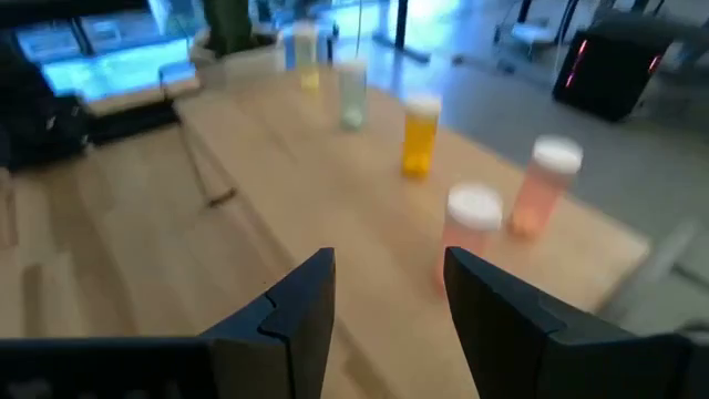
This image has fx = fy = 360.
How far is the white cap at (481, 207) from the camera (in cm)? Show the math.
True span ≈ 2.5 cm
Edge pixels: (448, 207), (501, 207)
Apparent span = 501 - 448 = 53 px
Distance from the camera = focal length * true span / apparent span = 360 * 2.5 / 53 = 17.0 cm
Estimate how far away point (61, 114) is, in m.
0.552
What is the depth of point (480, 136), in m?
2.192
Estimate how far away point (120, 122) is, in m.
0.596
